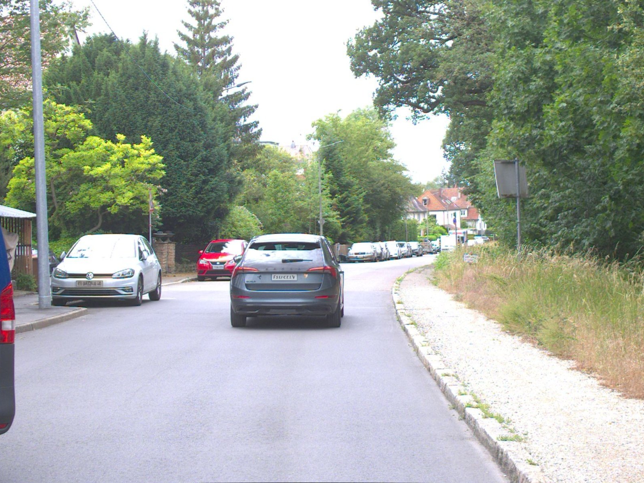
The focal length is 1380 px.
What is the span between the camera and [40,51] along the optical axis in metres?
26.4

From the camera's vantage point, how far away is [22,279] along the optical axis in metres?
7.78

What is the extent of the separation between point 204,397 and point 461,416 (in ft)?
8.29

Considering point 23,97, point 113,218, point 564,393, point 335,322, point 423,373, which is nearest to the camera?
point 564,393

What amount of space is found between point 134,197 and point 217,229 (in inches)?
508

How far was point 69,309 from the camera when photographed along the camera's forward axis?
24701mm

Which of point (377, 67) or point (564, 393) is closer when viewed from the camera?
point (564, 393)

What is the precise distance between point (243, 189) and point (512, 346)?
43.4 meters

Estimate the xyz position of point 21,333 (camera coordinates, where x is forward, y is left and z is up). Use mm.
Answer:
(7673, 1673, -512)

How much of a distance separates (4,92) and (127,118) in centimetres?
2343

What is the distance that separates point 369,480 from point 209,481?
0.99 meters

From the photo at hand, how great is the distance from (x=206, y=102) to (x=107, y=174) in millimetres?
8201

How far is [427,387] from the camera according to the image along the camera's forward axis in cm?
1343

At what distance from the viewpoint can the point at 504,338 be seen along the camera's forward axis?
1821 centimetres

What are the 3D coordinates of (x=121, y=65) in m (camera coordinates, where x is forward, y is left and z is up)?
(53.11, 7.74, 6.77)

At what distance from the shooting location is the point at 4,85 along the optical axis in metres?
30.4

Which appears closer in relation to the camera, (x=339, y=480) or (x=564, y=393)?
(x=339, y=480)

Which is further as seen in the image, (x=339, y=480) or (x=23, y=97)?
(x=23, y=97)

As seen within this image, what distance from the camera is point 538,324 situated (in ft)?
57.2

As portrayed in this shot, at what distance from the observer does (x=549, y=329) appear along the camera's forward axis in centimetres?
1697

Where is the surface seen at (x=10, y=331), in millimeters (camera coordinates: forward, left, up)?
(7641, 1729, -494)

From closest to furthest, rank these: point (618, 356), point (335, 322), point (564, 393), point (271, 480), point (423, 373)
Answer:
point (271, 480) → point (564, 393) → point (618, 356) → point (423, 373) → point (335, 322)

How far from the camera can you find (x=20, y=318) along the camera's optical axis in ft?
25.2
